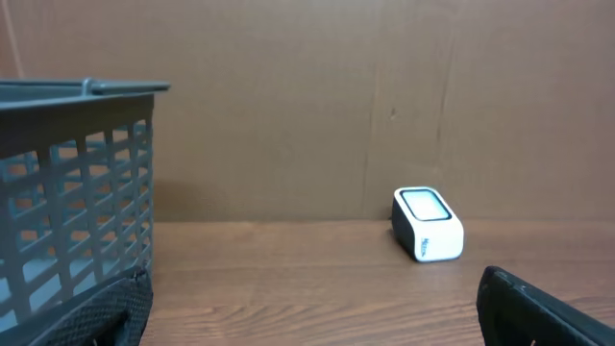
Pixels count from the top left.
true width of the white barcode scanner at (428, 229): 11.2 centimetres
